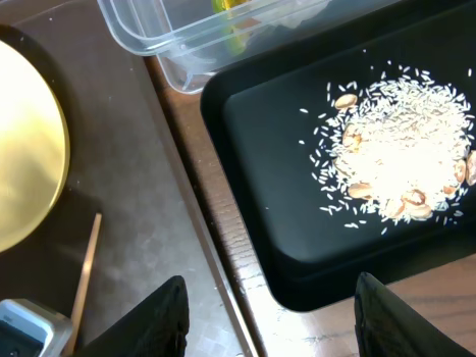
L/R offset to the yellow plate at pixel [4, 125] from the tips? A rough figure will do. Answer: It's 22 centimeters left.
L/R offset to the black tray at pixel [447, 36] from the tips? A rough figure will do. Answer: It's 15 centimeters right.
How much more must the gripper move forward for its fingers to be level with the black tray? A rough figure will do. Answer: Roughly 22 centimeters ahead of the tips.
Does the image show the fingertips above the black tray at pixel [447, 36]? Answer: No.
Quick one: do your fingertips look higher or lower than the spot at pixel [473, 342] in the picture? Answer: In the picture, the fingertips appear higher than the spot at pixel [473, 342].
